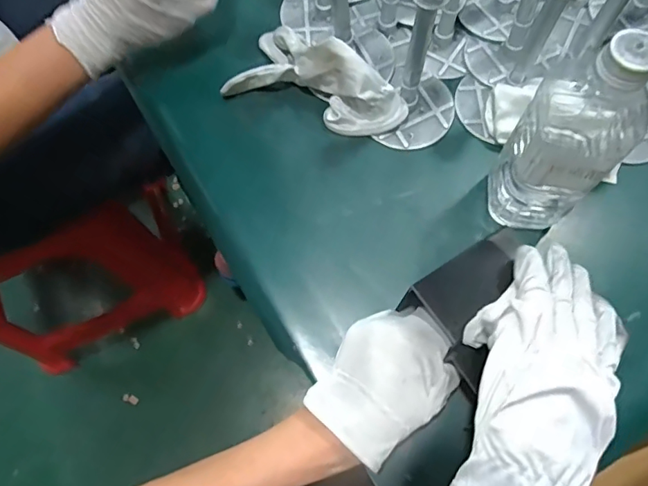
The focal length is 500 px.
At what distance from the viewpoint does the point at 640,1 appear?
1.687 ft

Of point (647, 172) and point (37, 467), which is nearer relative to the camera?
point (647, 172)

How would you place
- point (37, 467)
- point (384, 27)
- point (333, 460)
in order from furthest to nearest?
point (37, 467)
point (384, 27)
point (333, 460)

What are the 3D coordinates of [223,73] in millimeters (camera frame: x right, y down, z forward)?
(-105, -179, 529)

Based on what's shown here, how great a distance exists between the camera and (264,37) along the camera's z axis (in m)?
0.531

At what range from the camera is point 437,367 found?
0.362 m

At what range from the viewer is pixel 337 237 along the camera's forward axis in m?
0.462

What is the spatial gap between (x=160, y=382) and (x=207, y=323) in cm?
18.0

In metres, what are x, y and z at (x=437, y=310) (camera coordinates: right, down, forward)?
(0.086, 0.051, 0.379)

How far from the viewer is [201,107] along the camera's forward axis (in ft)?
1.663

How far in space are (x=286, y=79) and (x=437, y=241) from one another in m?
0.219

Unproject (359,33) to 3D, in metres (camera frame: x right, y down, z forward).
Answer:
(0.037, -0.220, 0.526)

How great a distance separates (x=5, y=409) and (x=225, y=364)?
54.1 centimetres

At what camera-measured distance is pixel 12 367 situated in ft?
4.169

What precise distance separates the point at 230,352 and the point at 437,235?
85.7 cm

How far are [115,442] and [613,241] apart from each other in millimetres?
1152

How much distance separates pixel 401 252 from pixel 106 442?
1.036 m

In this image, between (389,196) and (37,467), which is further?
(37,467)

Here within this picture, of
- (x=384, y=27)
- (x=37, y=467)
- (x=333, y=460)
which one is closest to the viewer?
(x=333, y=460)

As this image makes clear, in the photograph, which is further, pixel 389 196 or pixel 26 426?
pixel 26 426

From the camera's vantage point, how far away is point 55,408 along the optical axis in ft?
3.735

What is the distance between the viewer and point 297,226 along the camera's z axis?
0.464 meters

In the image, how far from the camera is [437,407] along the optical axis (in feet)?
1.207
